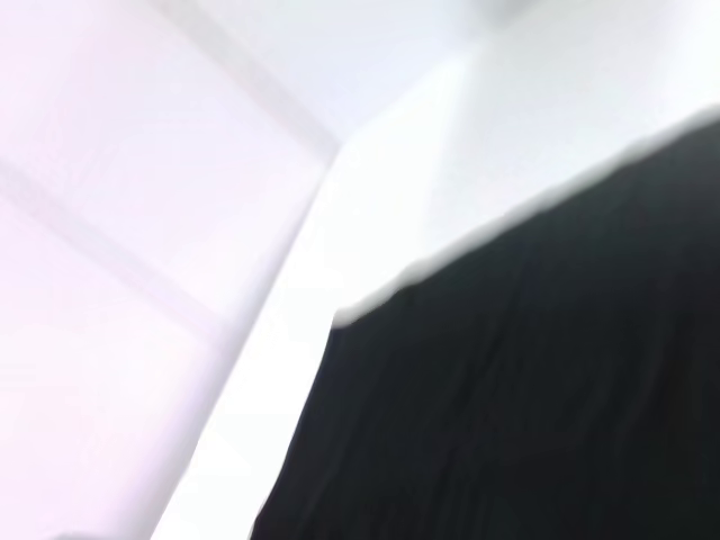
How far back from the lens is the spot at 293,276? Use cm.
Looks like 105.3 cm.
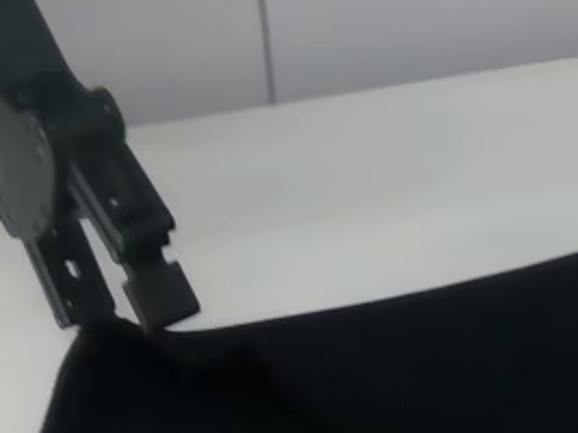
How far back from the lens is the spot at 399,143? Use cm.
Looks like 70.3 cm.
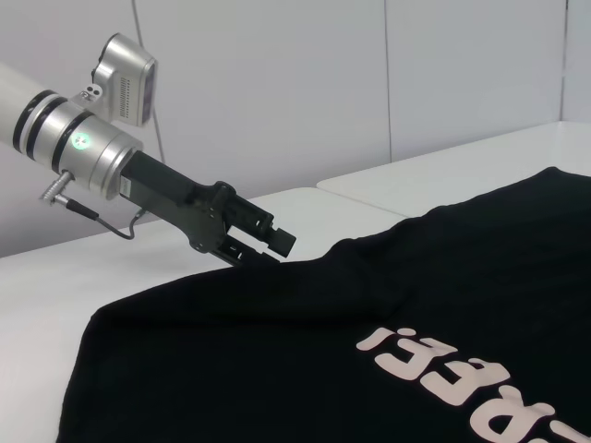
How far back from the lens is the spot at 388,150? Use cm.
Looks like 98.8 cm.
